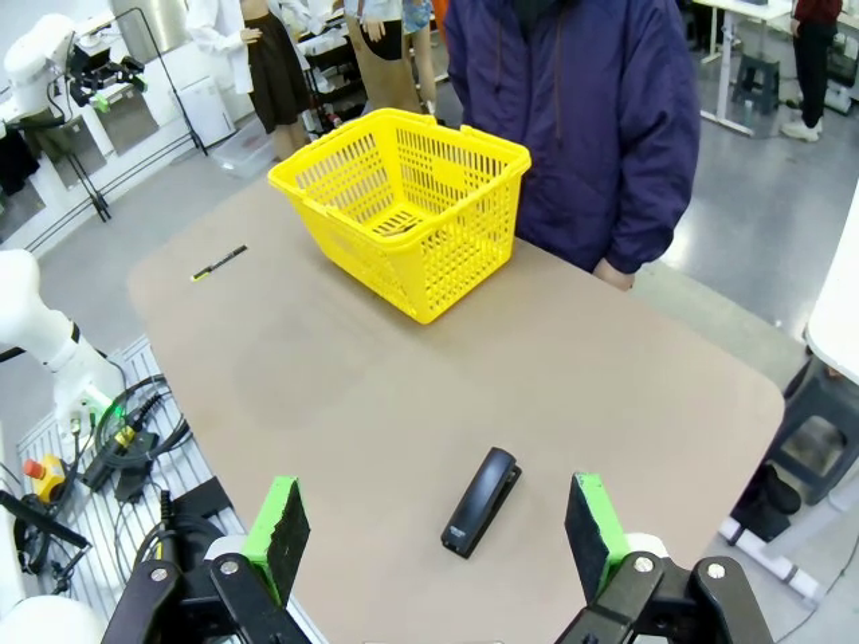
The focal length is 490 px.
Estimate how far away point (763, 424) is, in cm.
49.7
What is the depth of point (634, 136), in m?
0.599
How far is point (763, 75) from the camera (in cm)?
268.2
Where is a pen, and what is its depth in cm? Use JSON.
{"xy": [207, 271], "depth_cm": 91.9}
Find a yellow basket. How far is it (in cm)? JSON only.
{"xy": [407, 200], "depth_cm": 89.9}
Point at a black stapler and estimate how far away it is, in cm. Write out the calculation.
Location: (497, 476)
Edge pixels: (452, 551), (509, 455)
Size in pixels = √((509 - 452)² + (551 - 455)²) = 112 px
Physical size ≈ 11.5 cm
Distance from the camera = focal length × physical size / size in pixels = 490 × 11.5 / 112 = 50.3 cm
